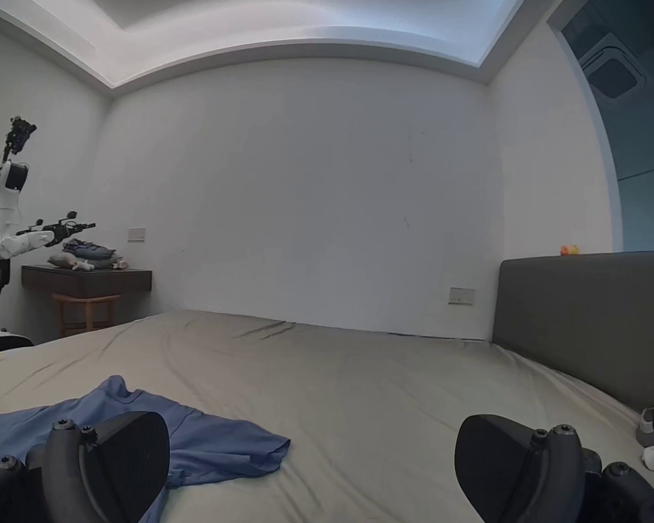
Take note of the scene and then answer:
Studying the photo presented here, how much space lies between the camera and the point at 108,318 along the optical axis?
1.220 m

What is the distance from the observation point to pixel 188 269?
1.475 m

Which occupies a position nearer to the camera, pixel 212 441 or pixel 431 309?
pixel 212 441

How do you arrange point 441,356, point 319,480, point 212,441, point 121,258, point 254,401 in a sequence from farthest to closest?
point 121,258
point 441,356
point 254,401
point 212,441
point 319,480

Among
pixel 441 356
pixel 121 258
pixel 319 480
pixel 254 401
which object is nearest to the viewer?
pixel 319 480

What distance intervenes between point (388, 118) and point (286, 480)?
1.782 m

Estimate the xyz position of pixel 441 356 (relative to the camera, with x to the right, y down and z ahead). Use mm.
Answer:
(506, 405, 1007)

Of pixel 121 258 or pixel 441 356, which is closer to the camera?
pixel 441 356

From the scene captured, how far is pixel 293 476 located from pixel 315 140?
5.233 feet

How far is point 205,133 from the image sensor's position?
4.938ft

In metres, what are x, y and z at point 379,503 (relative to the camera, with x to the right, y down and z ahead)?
(0.082, 0.341, 0.253)

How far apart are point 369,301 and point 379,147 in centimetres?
92.6

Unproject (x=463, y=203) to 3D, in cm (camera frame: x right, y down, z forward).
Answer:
(83.7, -37.0, 143.5)

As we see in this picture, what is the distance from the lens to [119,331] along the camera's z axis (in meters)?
0.829

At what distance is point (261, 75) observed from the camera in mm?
1513

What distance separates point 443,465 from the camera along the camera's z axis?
33.2cm

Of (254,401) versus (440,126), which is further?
(440,126)

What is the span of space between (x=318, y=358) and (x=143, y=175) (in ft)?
5.732

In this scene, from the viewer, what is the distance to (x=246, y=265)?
1.464 meters

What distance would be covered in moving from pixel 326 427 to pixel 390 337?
2.943 ft

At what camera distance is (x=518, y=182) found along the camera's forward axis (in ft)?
4.139

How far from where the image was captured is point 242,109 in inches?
59.21

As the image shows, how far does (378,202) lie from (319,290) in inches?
23.98
